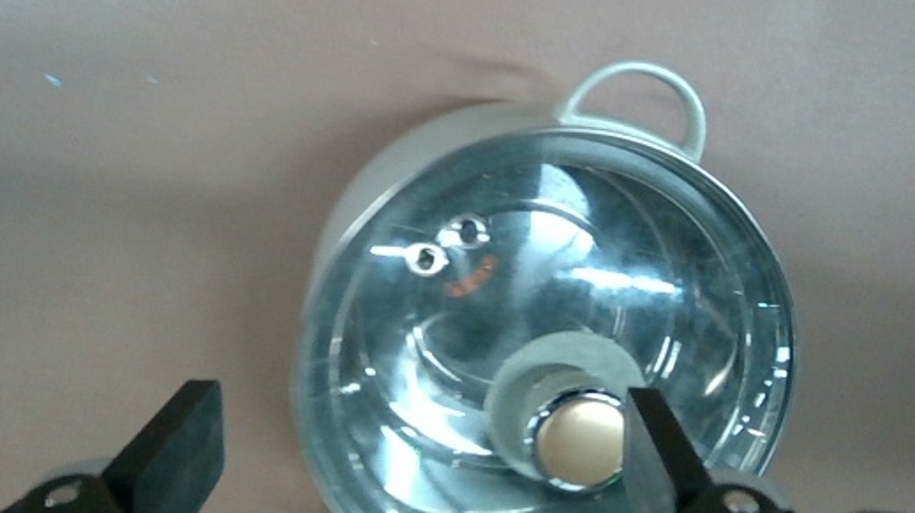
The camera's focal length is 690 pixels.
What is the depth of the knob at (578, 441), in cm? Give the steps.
Actual size ≈ 3.4 cm
Endpoints: (578, 397), (578, 485)
Apparent size = 485 - 397 = 88 px
Depth = focal length · actual size / apparent size = 690 · 3.4 / 88 = 26.7 cm
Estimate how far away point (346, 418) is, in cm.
32.3
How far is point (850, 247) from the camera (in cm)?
47.5
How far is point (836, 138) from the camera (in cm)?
46.2
